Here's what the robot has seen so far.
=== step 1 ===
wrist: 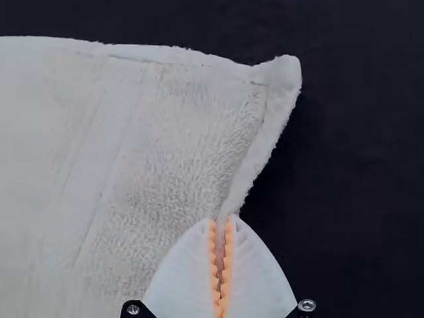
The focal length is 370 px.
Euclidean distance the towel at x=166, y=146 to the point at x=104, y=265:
5.4 centimetres.
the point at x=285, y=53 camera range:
15.3 centimetres.
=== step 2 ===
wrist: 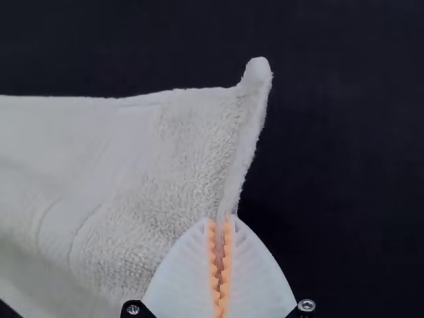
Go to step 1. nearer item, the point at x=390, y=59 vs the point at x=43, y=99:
The point at x=390, y=59.
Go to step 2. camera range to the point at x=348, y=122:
19.9 centimetres.
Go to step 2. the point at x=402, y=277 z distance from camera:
15.8 centimetres.
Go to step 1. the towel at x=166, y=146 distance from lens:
14.7 centimetres.
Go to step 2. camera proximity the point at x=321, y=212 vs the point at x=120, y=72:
The point at x=321, y=212.
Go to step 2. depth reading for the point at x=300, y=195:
19.0 centimetres.
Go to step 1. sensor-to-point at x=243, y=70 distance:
15.2 centimetres.
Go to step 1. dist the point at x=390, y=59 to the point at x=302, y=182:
7.6 centimetres.
